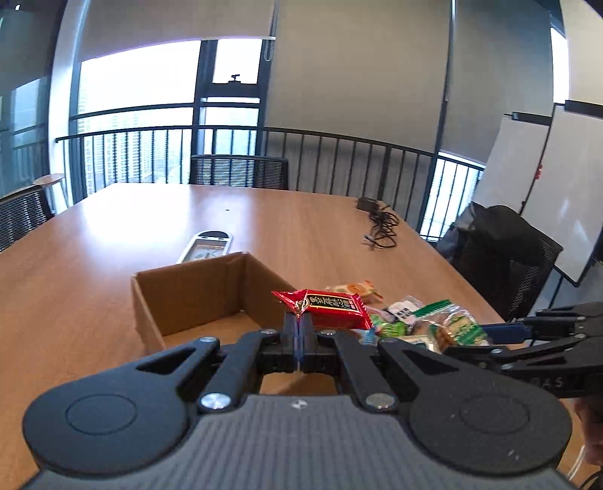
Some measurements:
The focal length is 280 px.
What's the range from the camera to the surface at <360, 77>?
1.651 metres
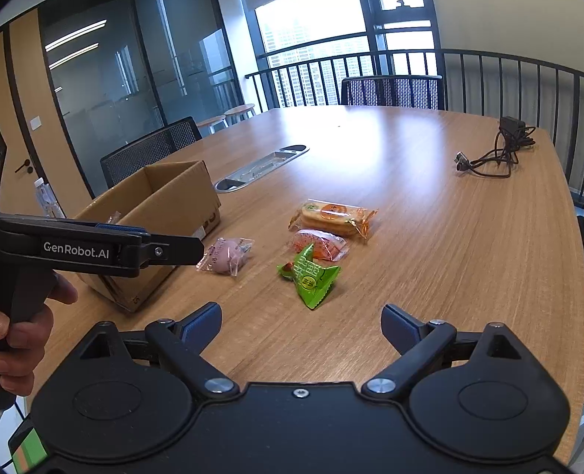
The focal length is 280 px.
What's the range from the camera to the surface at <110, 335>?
0.071 metres
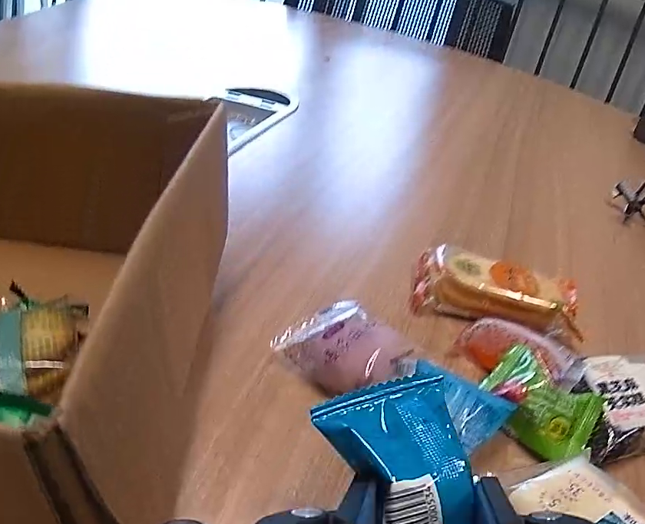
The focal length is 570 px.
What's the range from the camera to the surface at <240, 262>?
0.342 metres
